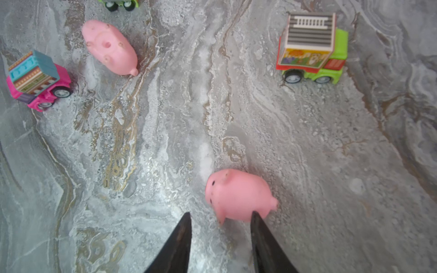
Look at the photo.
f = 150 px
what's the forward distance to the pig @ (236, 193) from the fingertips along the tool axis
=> 8 millimetres
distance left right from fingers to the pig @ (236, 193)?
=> 10 millimetres right
